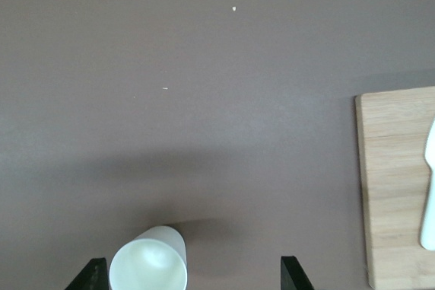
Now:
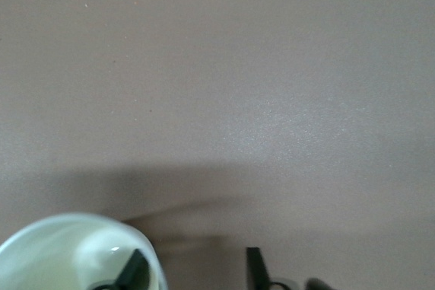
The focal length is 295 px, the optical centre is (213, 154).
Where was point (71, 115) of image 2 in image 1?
[128, 159]
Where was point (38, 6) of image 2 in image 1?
[107, 97]
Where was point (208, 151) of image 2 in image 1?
[206, 177]
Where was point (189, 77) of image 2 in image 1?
[194, 137]
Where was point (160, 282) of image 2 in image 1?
[183, 247]
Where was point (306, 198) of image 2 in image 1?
[259, 201]
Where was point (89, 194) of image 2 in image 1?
[141, 202]
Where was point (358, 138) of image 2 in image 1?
[286, 169]
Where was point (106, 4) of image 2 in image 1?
[146, 96]
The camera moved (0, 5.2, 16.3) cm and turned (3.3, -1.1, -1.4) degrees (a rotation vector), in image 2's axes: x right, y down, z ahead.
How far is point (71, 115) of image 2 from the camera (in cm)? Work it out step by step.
In image 1: (128, 159)
Lens distortion: small
Without the rotation = (128, 159) rotated by (-3.3, 1.1, 1.4) degrees = (134, 174)
Parallax in x = 134 − 71 = 63 px
Pixels from centre = 134 − 213 = -79 px
Depth = (focal length × move right − pixels from centre × move ahead) / parallax = (295 × 0 − (-79) × 16.3) / 63 = (0 − (-1287.7)) / 63 = 1287.7 / 63 = 20.4 cm
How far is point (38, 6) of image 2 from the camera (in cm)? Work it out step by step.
In image 1: (107, 97)
Lens distortion: small
Without the rotation = (107, 97) rotated by (-3.3, 1.1, 1.4) degrees = (116, 112)
Parallax in y = 112 − 6 = 106 px
Pixels from centre = 112 − 154 = -42 px
Depth = (focal length × move down − pixels from centre × move ahead) / parallax = (295 × 5.2 − (-42) × 16.3) / 106 = (1534 − (-684.6)) / 106 = 2218.6 / 106 = 20.9 cm
